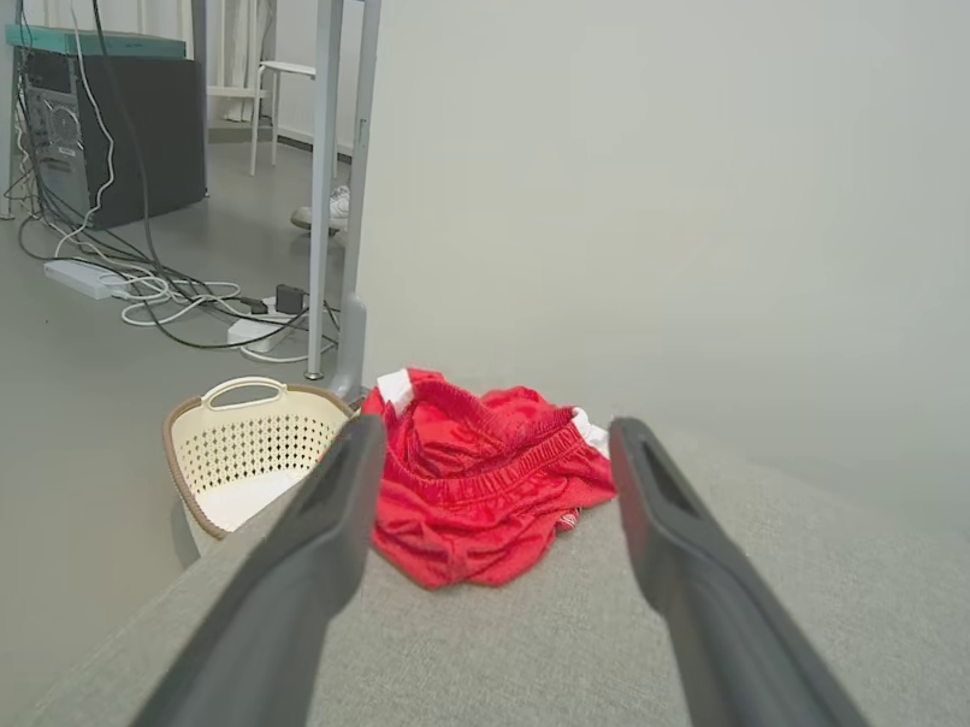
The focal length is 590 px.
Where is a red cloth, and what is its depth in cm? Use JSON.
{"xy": [496, 473], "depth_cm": 37.6}
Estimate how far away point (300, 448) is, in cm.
90.1
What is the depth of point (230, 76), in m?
3.17
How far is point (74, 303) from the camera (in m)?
1.40
